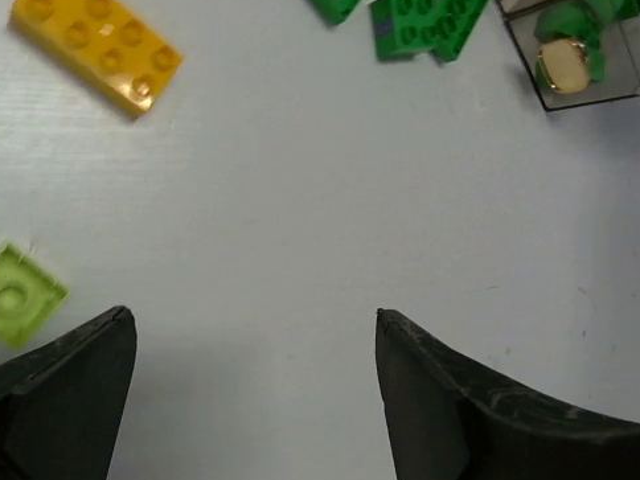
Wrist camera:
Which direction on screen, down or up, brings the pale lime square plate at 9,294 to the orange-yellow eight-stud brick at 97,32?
up
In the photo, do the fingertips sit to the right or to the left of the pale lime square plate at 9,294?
right
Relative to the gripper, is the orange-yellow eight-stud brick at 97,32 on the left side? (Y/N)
Y.
